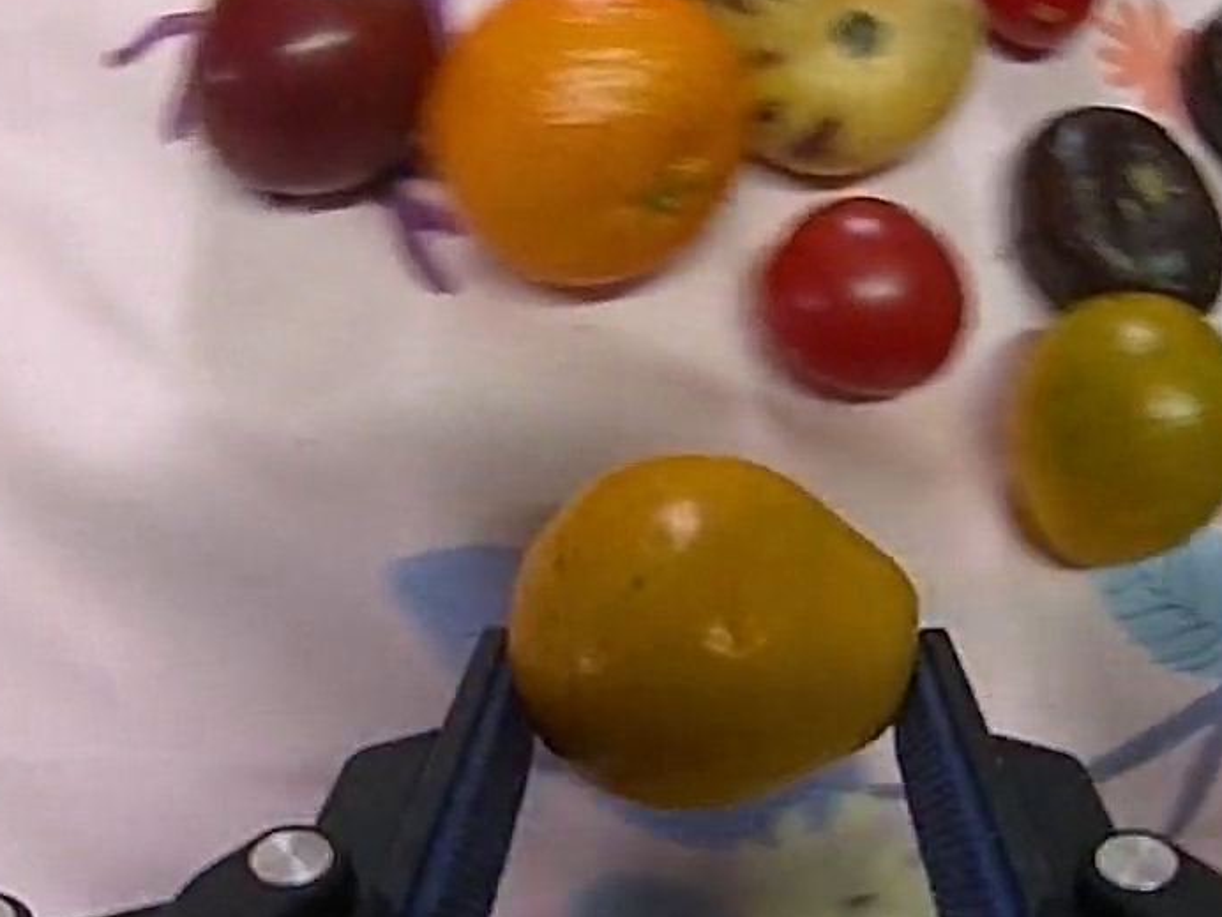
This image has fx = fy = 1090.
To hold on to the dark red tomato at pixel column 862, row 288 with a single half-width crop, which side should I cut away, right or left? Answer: Left.
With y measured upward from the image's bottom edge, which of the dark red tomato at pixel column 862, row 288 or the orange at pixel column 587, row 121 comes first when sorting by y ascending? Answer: The dark red tomato.
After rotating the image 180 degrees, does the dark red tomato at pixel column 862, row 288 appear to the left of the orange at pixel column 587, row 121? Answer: Yes.
